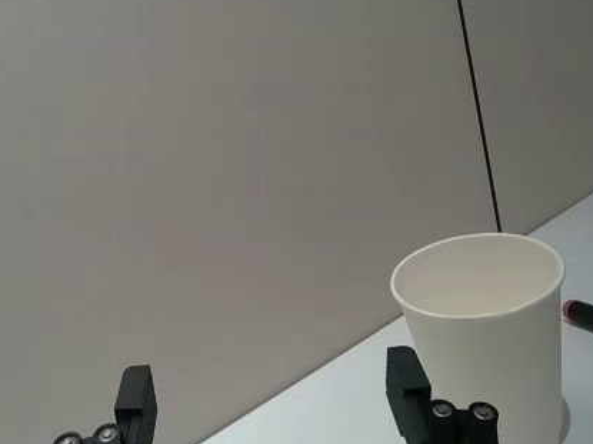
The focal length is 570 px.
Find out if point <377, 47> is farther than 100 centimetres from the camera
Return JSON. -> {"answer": false}
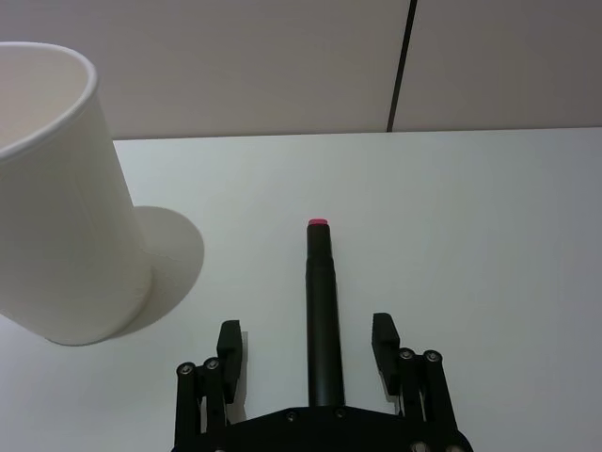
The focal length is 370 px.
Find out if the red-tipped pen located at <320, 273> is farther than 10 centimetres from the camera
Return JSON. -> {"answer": true}
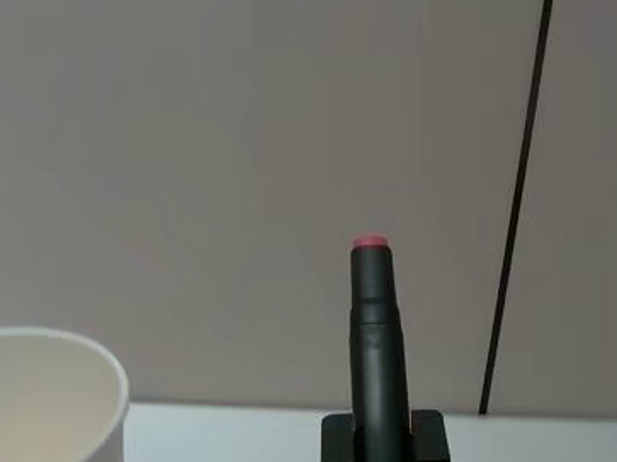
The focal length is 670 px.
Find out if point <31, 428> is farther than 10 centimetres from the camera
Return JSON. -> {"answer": true}
